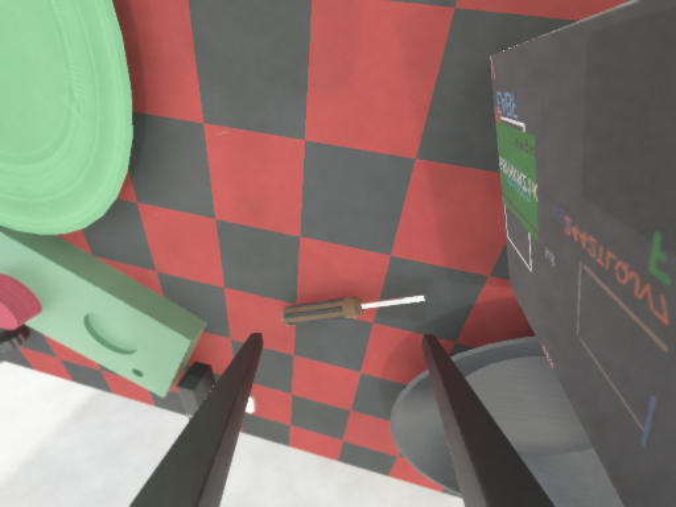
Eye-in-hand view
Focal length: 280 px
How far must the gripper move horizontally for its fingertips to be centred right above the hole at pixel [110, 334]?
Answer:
About 18.7 centimetres
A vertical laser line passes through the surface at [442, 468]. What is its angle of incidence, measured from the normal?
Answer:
About 34 degrees
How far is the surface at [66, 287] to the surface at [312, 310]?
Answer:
About 16.8 centimetres
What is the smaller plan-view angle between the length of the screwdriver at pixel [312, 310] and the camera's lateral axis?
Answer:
About 20 degrees
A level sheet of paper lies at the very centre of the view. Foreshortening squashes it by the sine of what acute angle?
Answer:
About 57 degrees
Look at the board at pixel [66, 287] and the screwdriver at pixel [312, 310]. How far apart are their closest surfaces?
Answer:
About 6.7 centimetres
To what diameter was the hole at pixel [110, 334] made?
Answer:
About 4.2 centimetres
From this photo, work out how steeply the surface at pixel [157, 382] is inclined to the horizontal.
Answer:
About 0 degrees
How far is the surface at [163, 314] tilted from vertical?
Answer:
About 1 degree
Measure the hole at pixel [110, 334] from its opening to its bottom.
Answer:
About 0.4 centimetres
